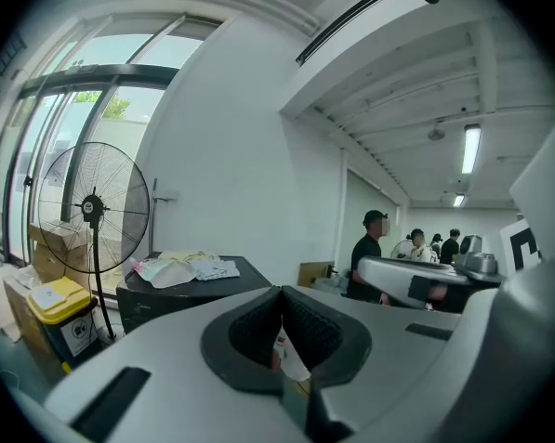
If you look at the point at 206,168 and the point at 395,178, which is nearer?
the point at 206,168

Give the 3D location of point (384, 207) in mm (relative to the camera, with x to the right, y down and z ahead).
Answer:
(2965, -385, 3352)

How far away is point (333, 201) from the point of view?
1904mm

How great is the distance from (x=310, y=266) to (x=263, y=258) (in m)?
0.69

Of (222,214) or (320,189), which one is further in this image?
(320,189)

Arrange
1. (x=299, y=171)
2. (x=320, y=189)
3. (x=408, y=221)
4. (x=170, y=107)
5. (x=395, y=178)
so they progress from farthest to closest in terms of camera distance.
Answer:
(x=408, y=221), (x=395, y=178), (x=320, y=189), (x=299, y=171), (x=170, y=107)

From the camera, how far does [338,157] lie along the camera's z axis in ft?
6.39

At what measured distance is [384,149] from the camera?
2069mm

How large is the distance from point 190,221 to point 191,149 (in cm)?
57.5

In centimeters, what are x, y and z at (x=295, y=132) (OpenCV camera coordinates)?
(20.7, -104.5, 147.7)

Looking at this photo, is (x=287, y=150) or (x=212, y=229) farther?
(x=287, y=150)

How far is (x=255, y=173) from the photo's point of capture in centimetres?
126.0

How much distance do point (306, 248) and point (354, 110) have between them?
189.9cm

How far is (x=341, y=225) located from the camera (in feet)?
6.55

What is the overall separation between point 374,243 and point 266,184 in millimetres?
1215

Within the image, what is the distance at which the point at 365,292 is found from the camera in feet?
3.80

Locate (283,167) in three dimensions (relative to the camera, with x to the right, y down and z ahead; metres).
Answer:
(0.059, -0.566, 1.418)

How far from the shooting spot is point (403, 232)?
4272 millimetres

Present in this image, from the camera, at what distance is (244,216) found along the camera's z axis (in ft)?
4.05

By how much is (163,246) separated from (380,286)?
1255 millimetres

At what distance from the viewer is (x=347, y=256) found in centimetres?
230.3

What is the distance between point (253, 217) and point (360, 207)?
7.215 ft

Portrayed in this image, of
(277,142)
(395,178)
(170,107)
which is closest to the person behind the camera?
(170,107)
